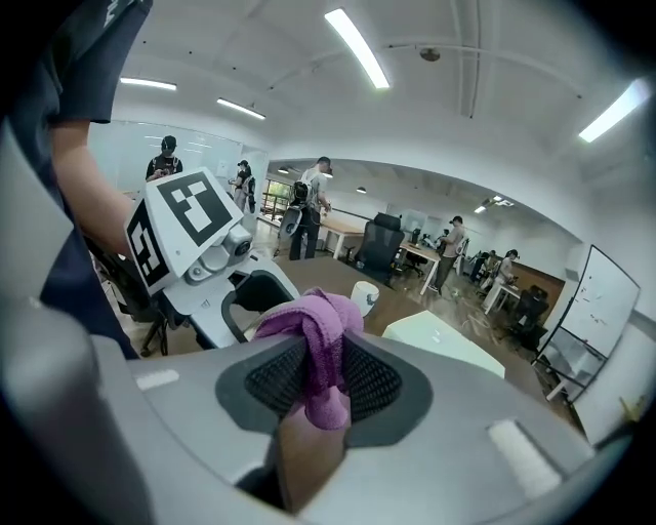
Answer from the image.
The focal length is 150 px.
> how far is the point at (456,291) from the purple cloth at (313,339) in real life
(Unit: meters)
Best guess: 4.424 m.
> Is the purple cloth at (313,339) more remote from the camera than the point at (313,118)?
no
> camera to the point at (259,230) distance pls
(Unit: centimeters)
The depth is 397.6 cm.
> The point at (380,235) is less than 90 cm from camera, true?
no
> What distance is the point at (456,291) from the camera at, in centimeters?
About 310.8 cm.
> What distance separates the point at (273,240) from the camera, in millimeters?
It's 3434 mm away.
